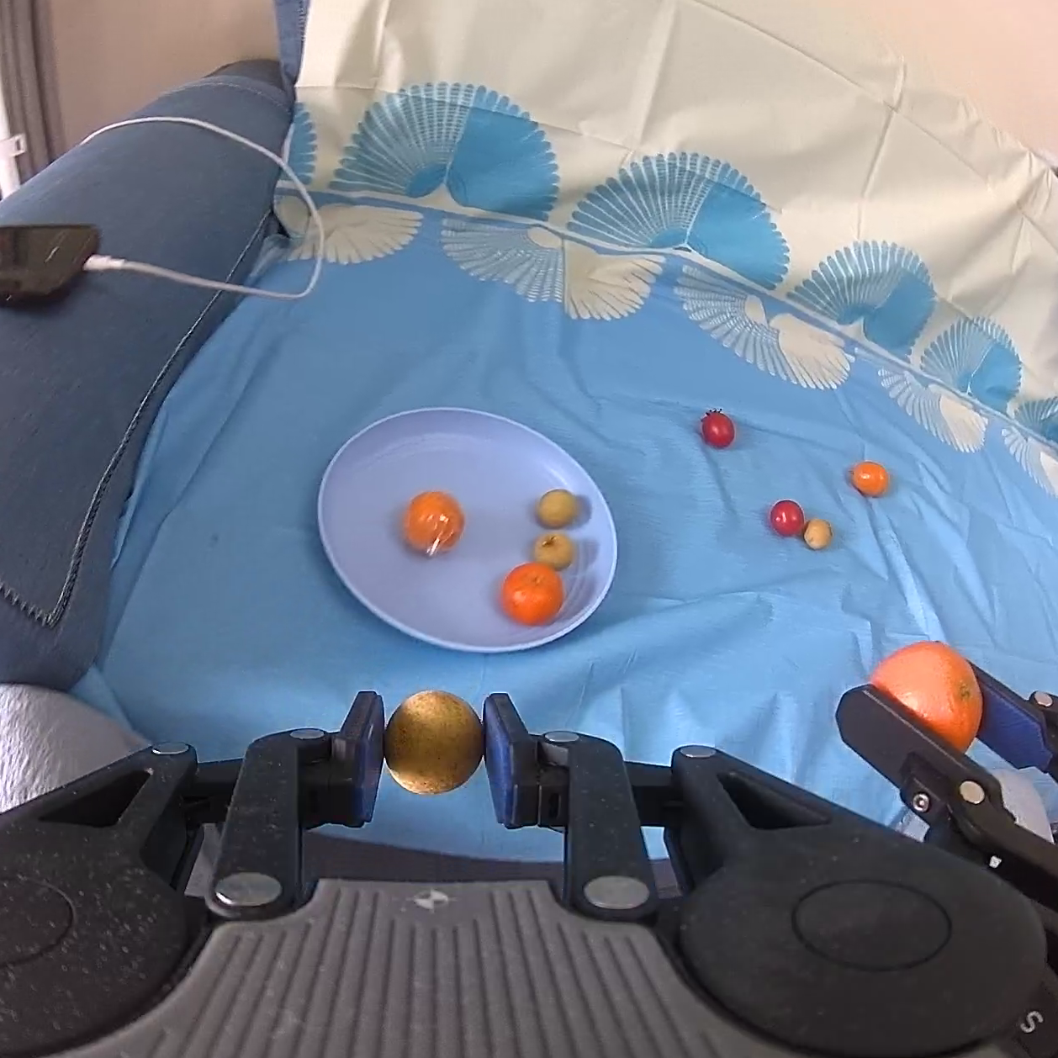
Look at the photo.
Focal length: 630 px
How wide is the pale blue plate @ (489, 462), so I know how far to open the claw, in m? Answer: around 0.196 metres
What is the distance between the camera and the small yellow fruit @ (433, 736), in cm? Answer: around 12.9 centimetres
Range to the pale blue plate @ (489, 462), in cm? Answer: around 44.9 centimetres
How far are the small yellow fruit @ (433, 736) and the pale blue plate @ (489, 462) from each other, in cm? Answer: around 33.9 centimetres
